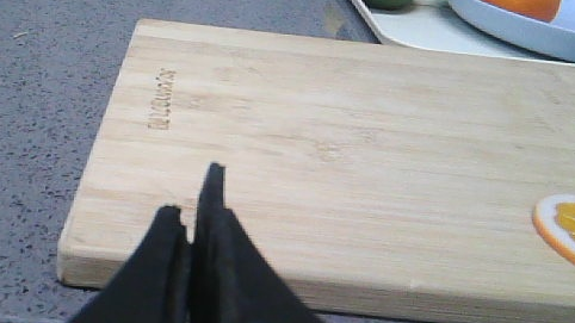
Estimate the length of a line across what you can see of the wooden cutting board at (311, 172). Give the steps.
Physical size ~ 19.6 cm
Opposite edges: (92, 150), (542, 196)
Apparent size = sqrt((542 - 92)**2 + (196 - 150)**2) = 452 px
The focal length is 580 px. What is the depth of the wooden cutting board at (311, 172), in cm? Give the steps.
Depth = focal length * physical size / apparent size = 580 * 19.6 / 452 = 25.2 cm
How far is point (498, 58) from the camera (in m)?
0.412
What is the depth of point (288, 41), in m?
0.395
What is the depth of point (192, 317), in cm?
11.1
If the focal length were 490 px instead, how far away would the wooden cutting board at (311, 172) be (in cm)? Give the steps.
Depth = focal length * physical size / apparent size = 490 * 19.6 / 452 = 21.2 cm
